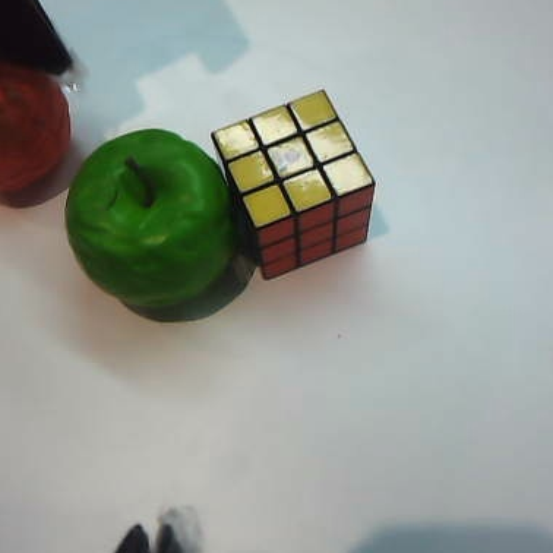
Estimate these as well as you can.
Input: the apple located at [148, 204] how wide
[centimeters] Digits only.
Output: 7.2
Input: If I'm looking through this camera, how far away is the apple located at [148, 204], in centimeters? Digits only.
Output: 29.5
